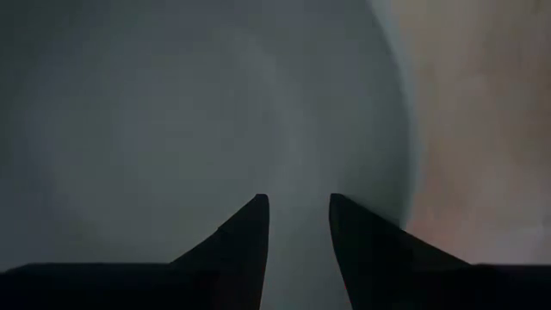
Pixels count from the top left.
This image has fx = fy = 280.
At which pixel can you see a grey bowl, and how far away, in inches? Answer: 172,129, 5 inches
